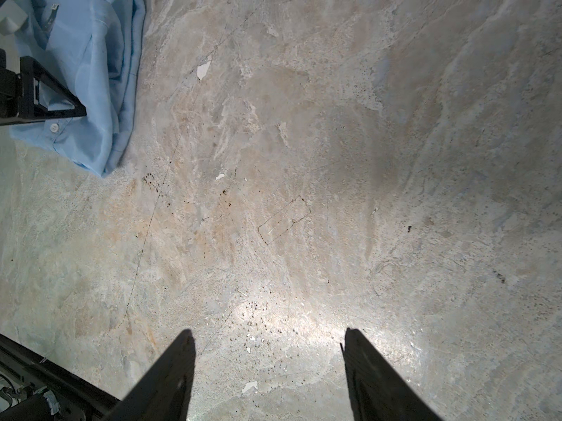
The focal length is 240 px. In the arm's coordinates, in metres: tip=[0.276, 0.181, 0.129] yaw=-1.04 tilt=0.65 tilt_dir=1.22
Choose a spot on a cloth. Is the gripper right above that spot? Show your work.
Cloth: pixel (84, 38)
Spot straight below the gripper: (326, 271)
Gap right in the image ≈ -0.282 m
Gap up in the image ≈ 0.247 m
Image right, in the arm's axes = (cos(yaw), sin(yaw)) = (cos(-1.04), sin(-1.04)) = (0.506, -0.862)
Image up, in the arm's axes = (-sin(yaw), cos(yaw)) = (0.862, 0.506)
Move = gap right × image right + gap up × image up = -0.282 × (0.506, -0.862) + 0.247 × (0.862, 0.506) = (0.070, 0.368) m
Target = tip + move = (0.276, 0.181) + (0.070, 0.368) = (0.346, 0.549) m
Distance to move = √(0.070² + 0.368²) = 0.375 m
Lined up (within 0.02 m)? 0.375 ≥ 0.02, so no
